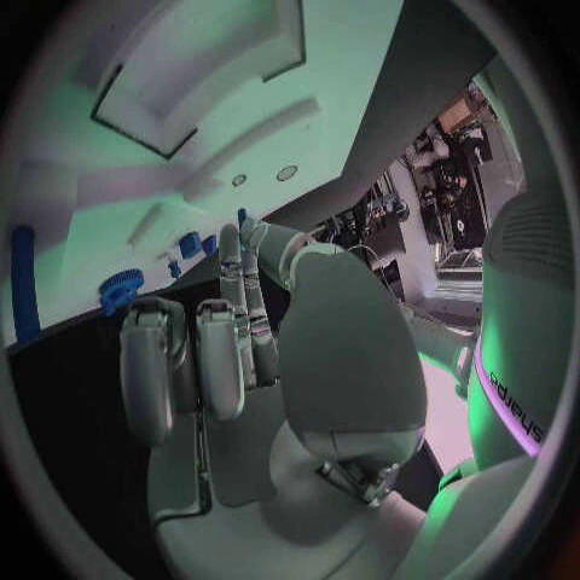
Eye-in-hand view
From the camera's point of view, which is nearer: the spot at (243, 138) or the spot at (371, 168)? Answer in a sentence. For the spot at (243, 138) versus the spot at (371, 168), closer to the camera is the spot at (243, 138).
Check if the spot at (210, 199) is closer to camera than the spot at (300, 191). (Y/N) Y
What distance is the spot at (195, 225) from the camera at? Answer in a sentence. The spot at (195, 225) appears at a camera distance of 150 millimeters.
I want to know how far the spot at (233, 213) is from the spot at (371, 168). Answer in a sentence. The spot at (233, 213) and the spot at (371, 168) are 264 millimeters apart.
